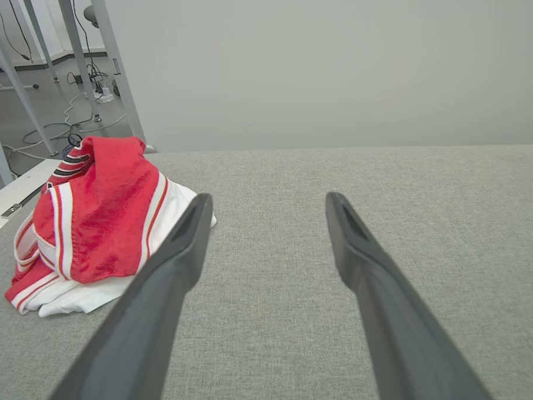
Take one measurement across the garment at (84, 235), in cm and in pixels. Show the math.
True span ≈ 17.1 cm
Opposite edges: (24, 313), (145, 159)
Span in the image = √((145 − 24)² + (313 − 159)²) = 196 px
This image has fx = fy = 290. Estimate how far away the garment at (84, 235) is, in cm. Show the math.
Depth = focal length × true span / span in the image = 290 × 17.1 / 196 = 25.3 cm
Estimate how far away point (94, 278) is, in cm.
23.6
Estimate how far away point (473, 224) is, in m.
0.29
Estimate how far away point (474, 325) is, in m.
0.21
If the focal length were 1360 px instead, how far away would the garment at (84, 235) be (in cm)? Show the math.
Depth = focal length × true span / span in the image = 1360 × 17.1 / 196 = 118.7 cm
